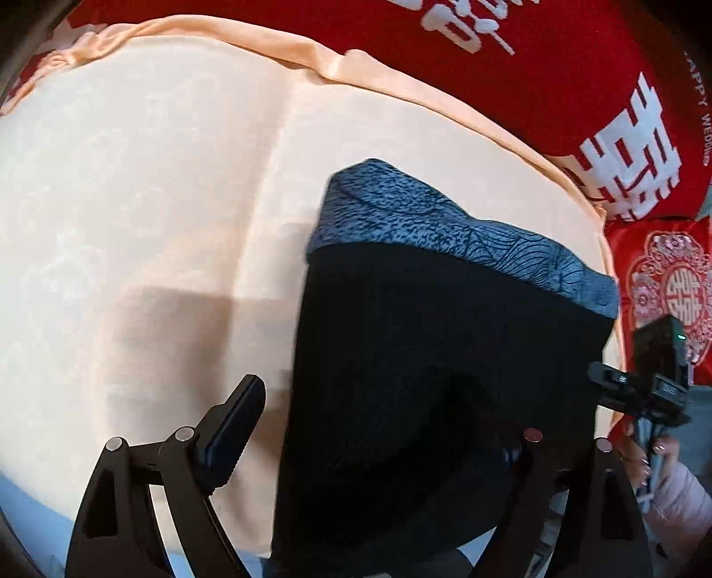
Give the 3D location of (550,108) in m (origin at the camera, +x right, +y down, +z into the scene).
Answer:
(0.239, -0.243, 0.213)

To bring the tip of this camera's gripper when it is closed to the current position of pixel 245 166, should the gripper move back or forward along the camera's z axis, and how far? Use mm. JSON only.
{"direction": "forward", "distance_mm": 43}

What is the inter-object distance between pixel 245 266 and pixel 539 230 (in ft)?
1.038

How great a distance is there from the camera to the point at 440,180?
22.8 cm

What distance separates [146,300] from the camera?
133 millimetres

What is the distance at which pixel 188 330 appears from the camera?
143 mm

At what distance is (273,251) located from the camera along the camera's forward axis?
0.170 m

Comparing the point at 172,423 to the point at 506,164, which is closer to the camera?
the point at 172,423

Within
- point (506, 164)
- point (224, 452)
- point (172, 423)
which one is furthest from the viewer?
point (506, 164)

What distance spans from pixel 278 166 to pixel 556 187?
15.56 inches

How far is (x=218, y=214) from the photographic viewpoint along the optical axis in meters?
0.162

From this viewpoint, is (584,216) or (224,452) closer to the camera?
(224,452)

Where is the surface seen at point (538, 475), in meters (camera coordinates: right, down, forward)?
(0.047, 0.044, 0.050)

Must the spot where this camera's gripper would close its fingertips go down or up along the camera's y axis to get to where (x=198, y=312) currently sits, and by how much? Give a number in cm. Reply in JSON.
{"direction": "up", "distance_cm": 3.0}

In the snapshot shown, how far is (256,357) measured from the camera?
0.506ft

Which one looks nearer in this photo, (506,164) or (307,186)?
(307,186)

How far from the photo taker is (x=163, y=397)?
0.431ft

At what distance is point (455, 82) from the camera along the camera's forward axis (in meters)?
0.231

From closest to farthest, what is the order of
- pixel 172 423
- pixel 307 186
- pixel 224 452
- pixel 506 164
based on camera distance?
pixel 224 452 < pixel 172 423 < pixel 307 186 < pixel 506 164

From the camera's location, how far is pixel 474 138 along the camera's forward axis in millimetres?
259

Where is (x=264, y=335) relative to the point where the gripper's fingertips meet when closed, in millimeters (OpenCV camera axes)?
(-55, -16, 27)

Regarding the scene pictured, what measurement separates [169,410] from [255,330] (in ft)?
0.255

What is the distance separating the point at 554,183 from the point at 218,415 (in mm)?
480

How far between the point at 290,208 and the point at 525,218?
0.258 m

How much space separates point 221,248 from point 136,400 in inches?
4.51

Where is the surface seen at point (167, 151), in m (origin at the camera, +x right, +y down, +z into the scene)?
(-0.138, -0.111, 0.143)

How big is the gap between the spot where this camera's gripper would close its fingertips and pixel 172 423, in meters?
0.121
